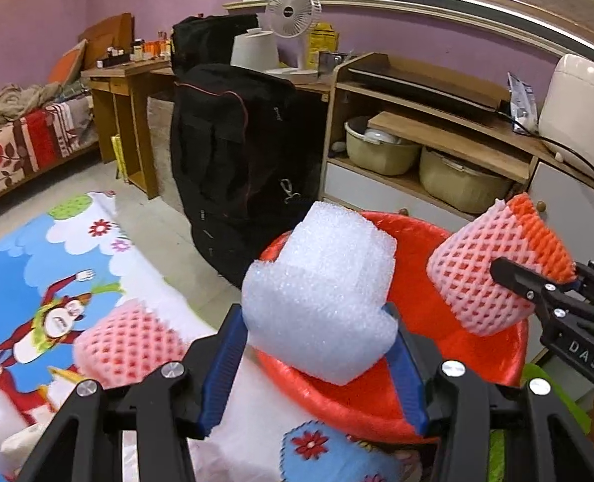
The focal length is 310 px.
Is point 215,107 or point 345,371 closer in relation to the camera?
point 345,371

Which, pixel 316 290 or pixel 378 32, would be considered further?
pixel 378 32

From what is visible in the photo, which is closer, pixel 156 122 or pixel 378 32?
pixel 378 32

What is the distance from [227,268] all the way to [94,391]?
99.9 cm

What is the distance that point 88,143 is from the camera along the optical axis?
1.73 meters

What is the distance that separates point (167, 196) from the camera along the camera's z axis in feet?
4.82

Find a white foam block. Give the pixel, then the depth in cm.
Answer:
[320,301], 10.0 cm

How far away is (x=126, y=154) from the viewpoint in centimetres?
152.8

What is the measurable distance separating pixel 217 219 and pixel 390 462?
84.8 cm

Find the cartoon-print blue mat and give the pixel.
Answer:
[7, 286]

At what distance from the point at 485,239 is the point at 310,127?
0.68 metres

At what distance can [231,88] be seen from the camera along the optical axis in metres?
0.68

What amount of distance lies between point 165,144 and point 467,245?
134.2 centimetres

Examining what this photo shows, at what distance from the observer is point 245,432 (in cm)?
19.1

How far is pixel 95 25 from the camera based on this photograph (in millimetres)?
1761

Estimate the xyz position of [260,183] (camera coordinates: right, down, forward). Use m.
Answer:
(-0.096, -0.151, 0.789)

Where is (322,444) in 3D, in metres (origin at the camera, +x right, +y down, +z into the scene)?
(0.016, 0.148, 0.186)

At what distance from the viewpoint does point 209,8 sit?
3.749 ft

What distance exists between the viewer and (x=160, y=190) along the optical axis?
4.939ft
